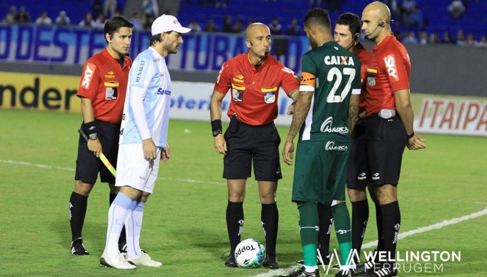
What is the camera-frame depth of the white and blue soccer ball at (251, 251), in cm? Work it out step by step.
Edges: (234, 253), (265, 253)
True span across the view ≈ 27.6 cm
Span in pixels = 265 - 234 = 31 px
Focal length ≈ 1770 px
Distance from the camera = focal length · true span / span in pixels = 1770 · 27.6 / 31 = 1575.9 cm
